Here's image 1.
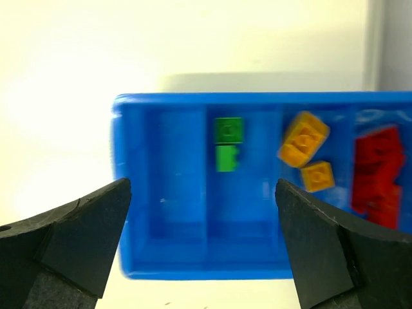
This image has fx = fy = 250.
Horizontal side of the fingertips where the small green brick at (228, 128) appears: right
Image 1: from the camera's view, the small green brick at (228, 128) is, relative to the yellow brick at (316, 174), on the left.
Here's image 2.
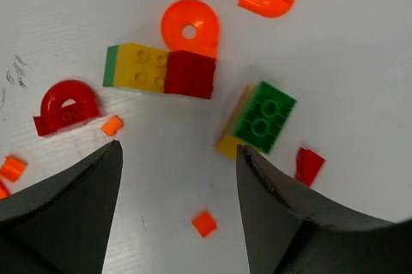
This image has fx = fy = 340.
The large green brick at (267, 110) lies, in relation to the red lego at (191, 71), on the right side of it in the image.
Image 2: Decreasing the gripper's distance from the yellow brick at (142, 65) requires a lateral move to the left.
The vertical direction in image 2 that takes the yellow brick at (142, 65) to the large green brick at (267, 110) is down.
